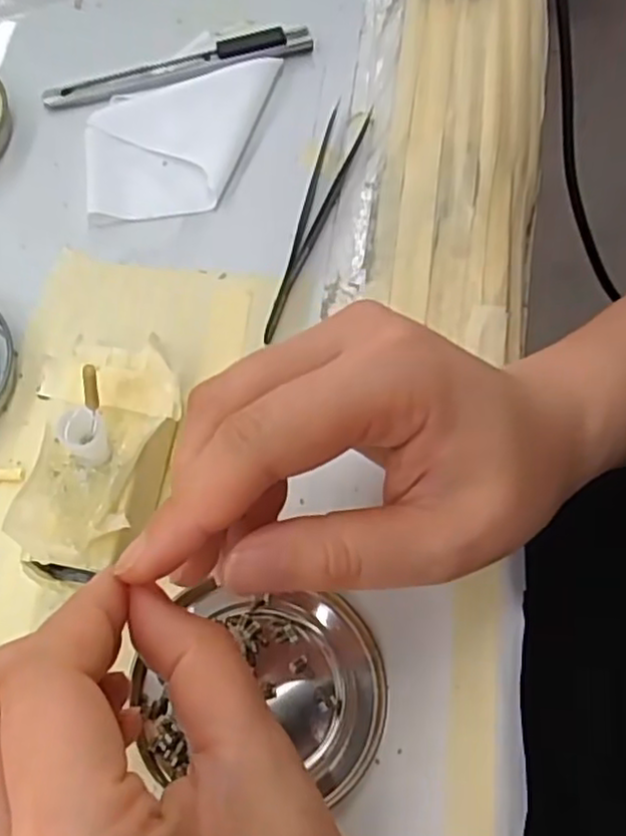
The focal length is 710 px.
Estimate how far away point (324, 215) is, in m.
0.293
